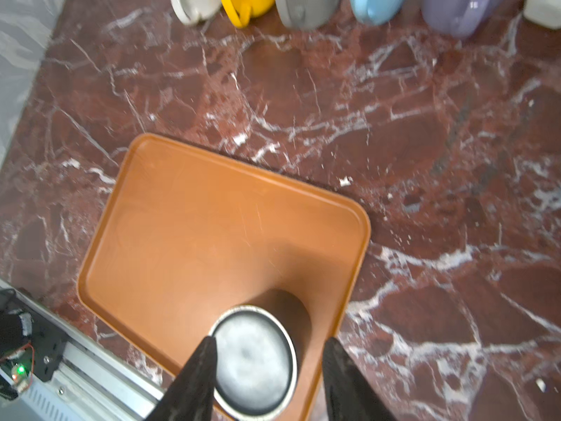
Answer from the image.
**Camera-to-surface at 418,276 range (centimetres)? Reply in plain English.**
Somewhere near 25.8 cm.

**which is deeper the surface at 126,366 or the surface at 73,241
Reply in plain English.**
It would be the surface at 73,241.

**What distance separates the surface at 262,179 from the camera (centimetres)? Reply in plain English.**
About 31.6 cm.

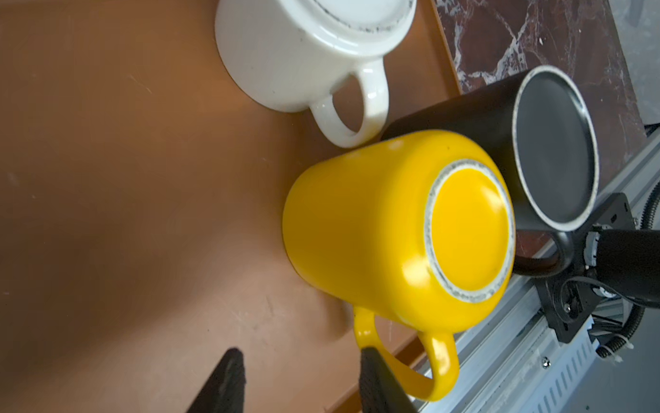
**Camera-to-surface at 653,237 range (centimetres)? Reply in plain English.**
Somewhere near 32.6 cm.

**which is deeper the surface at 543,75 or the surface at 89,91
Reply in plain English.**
It would be the surface at 543,75.

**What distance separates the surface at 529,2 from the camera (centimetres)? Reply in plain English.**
About 35.9 cm.

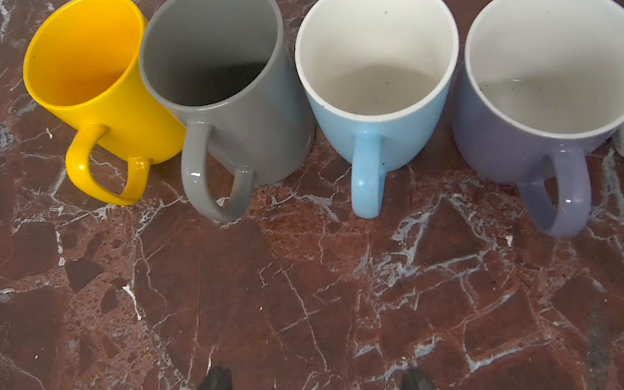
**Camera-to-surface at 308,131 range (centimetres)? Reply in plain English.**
Somewhere near 28.5 cm.

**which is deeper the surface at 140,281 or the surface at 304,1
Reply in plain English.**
It would be the surface at 304,1.

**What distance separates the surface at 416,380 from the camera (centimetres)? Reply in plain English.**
About 8.9 cm.

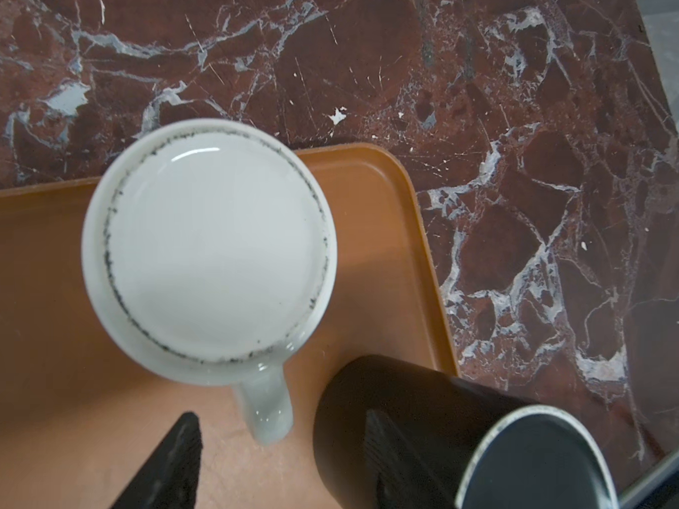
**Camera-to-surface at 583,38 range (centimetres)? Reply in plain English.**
Somewhere near 36.4 cm.

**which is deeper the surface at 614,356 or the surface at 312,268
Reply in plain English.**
It would be the surface at 614,356.

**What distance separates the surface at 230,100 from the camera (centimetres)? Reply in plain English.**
About 19.2 cm.

